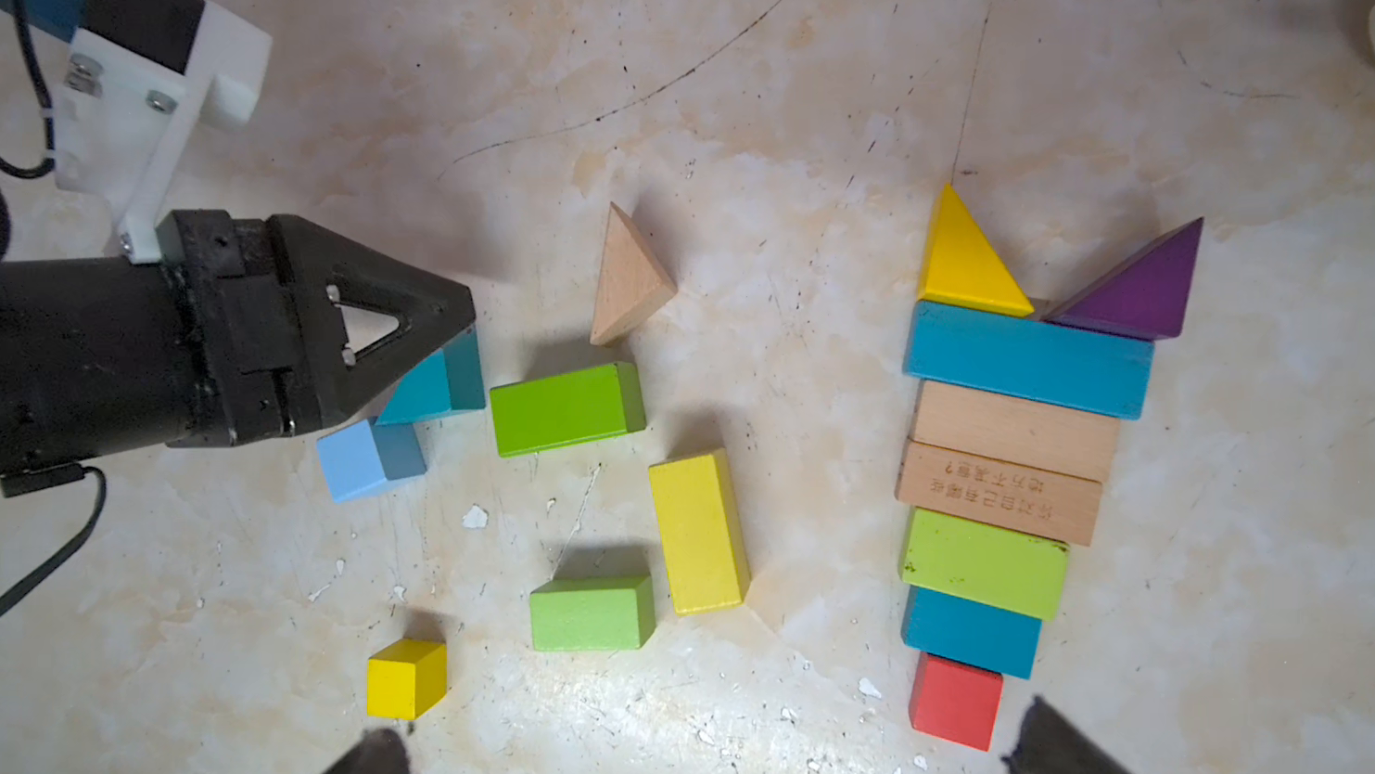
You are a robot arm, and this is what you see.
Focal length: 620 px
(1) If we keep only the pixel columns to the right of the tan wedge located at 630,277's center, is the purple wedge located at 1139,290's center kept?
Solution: Yes.
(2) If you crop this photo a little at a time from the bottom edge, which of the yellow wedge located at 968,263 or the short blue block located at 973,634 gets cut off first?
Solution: The short blue block.
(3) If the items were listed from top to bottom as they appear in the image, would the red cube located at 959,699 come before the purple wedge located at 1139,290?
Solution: No.
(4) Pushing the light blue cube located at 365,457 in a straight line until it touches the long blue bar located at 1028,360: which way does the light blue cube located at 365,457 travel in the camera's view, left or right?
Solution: Right.
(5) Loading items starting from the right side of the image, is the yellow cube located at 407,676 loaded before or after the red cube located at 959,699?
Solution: After.
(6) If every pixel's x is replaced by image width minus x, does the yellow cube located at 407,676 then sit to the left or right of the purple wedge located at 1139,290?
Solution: Right.
